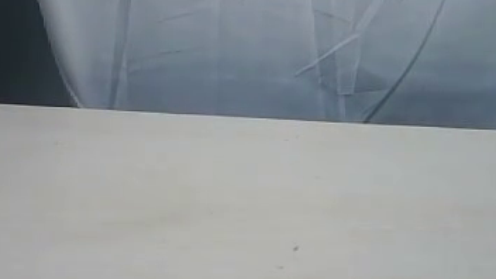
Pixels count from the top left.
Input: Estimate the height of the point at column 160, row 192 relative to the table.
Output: 0.000 metres
